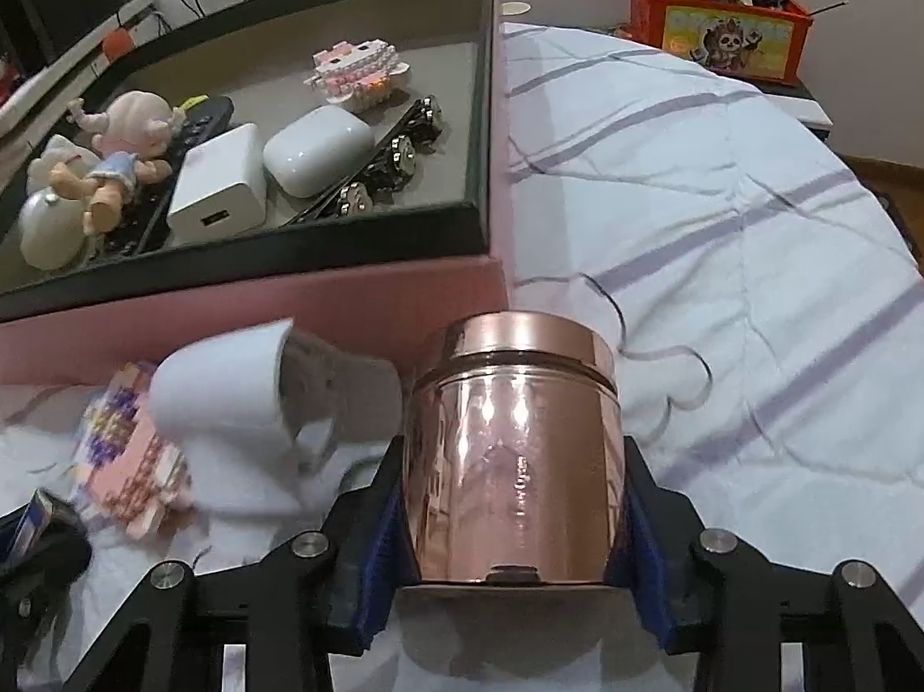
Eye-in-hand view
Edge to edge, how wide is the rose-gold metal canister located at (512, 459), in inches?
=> 1.6 in
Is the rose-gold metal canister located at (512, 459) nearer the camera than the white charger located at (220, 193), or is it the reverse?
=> The rose-gold metal canister
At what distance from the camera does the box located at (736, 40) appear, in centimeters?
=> 73.2 cm
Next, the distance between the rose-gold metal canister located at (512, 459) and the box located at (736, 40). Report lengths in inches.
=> 37.1 in
